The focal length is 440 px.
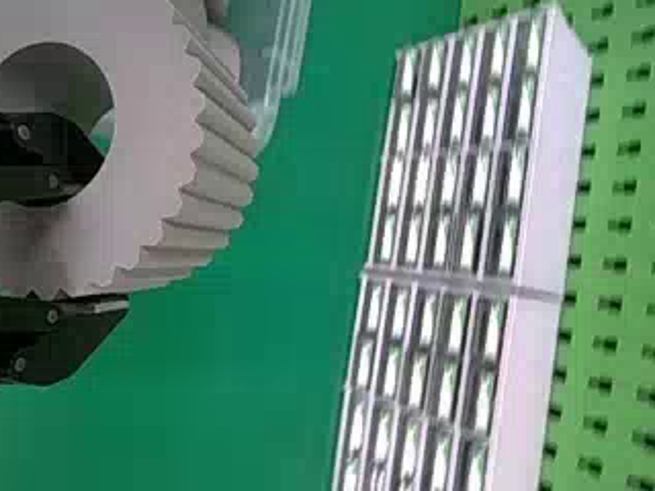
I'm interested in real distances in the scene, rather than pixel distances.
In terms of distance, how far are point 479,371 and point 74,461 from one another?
1.365ft

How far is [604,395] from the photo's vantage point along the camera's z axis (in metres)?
0.550

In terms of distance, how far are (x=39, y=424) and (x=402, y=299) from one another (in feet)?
1.370

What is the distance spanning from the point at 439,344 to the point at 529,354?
105 millimetres

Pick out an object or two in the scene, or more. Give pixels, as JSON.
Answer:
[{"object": "gear", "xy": [148, 131]}]

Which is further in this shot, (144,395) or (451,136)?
(451,136)

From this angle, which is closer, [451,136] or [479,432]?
[479,432]

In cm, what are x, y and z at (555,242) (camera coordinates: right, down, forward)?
(28.6, -0.4, 56.7)

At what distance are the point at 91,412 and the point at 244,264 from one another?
0.211 metres

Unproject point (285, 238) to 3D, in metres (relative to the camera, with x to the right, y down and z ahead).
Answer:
(-0.052, -0.009, 0.545)

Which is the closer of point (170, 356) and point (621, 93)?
point (170, 356)

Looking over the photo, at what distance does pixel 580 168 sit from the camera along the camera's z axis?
61.1 cm

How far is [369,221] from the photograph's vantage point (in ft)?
2.142

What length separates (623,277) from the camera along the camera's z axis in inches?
21.95

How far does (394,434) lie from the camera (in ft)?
1.838

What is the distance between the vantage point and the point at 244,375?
510 millimetres

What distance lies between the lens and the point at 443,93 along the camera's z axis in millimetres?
597

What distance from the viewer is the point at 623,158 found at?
0.579m
